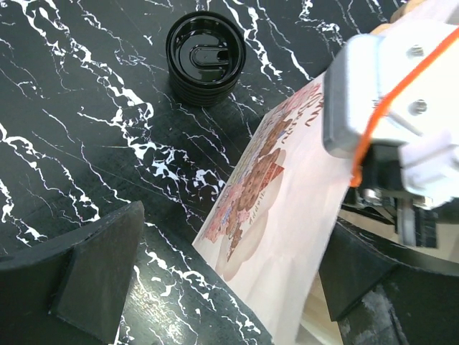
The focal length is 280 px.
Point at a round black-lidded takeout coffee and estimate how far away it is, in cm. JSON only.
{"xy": [204, 43], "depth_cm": 32.7}
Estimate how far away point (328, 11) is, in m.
0.449
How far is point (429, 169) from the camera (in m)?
0.084
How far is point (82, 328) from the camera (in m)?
0.086
